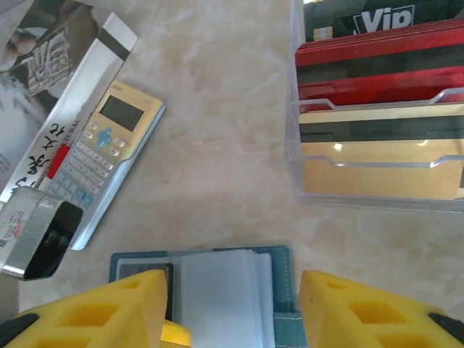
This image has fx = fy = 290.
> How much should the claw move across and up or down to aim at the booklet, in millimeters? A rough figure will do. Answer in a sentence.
For a straight-on approach to the booklet, shift the end effector 216 mm to the left and 54 mm up.
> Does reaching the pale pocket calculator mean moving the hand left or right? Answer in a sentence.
From the hand's current position, the pale pocket calculator is to the left.
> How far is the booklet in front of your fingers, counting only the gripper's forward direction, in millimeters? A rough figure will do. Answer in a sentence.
Looking down the gripper's axis, the fingertips are behind the booklet by 285 mm.
